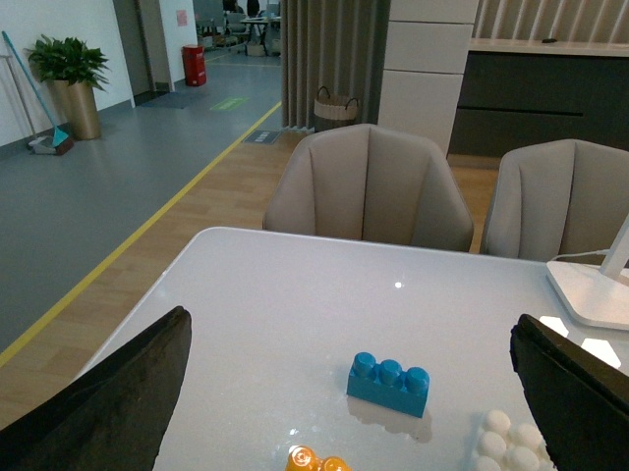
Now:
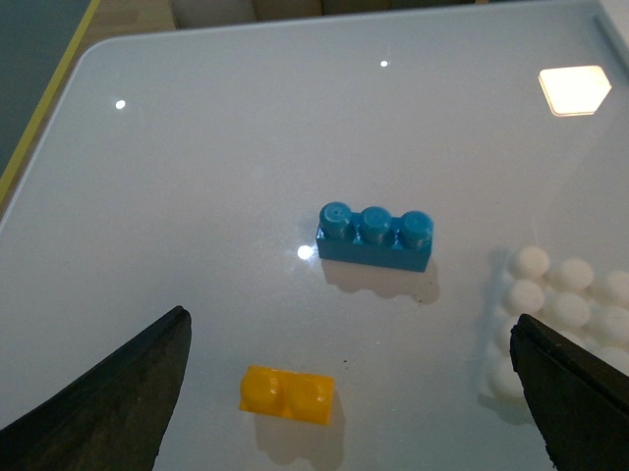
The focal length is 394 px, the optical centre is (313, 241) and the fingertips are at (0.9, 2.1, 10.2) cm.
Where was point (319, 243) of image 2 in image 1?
[350, 381]
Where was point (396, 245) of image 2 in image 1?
[403, 389]
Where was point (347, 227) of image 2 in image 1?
[371, 370]
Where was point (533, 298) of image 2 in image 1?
[498, 446]
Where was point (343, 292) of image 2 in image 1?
[361, 423]
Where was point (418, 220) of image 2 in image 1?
[419, 372]
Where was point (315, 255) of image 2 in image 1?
[344, 392]
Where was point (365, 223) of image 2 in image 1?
[384, 368]
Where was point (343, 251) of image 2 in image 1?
[365, 389]
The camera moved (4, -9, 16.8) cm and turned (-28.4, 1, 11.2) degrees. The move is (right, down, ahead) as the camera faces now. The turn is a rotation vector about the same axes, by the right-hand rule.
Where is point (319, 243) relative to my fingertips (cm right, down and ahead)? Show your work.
Same point in image 1: (350, 381)
Lens distortion: small
Without the rotation = (350, 381) rotated by (28.4, -1, -11.2) degrees = (348, 172)
Shift in y = 172 - 243 = -71 px
Pixels from centre = 172 - 241 = -69 px
Depth = (focal length * move down - pixels from centre * move ahead) / shift = (394 * (-9) - (-69) * 16.8) / (-71) = (-3546 - (-1159.2)) / (-71) = -2386.8 / (-71) = 33.6 cm
Right of the camera = (x - centre x) * depth / focal length = (319 - 313) * 33.6 / 394 = 0.5 cm
Down from the camera = (y - centre y) * depth / focal length = (243 - 241) * 33.6 / 394 = 0.2 cm
From the fingertips = (right, down, depth) - fingertips = (0.5, 0.2, 33.6) - (0.9, 2.1, 10.2) = (-0.4, -1.9, 23.4) cm
Is that point where the fingertips would close? no
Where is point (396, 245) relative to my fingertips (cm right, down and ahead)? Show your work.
Same point in image 1: (403, 389)
Lens distortion: small
Without the rotation = (403, 389) rotated by (28.4, -1, -11.2) degrees = (399, 169)
Shift in y = 169 - 245 = -76 px
Pixels from centre = 169 - 241 = -72 px
Depth = (focal length * move down - pixels from centre * move ahead) / shift = (394 * (-9) - (-72) * 16.8) / (-76) = (-3546 - (-1209.6)) / (-76) = -2336.4 / (-76) = 30.7 cm
Right of the camera = (x - centre x) * depth / focal length = (396 - 313) * 30.7 / 394 = 6.5 cm
Down from the camera = (y - centre y) * depth / focal length = (245 - 241) * 30.7 / 394 = 0.3 cm
From the fingertips = (right, down, depth) - fingertips = (6.5, 0.3, 30.7) - (0.9, 2.1, 10.2) = (5.6, -1.8, 20.5) cm
Is that point where the fingertips would close? no
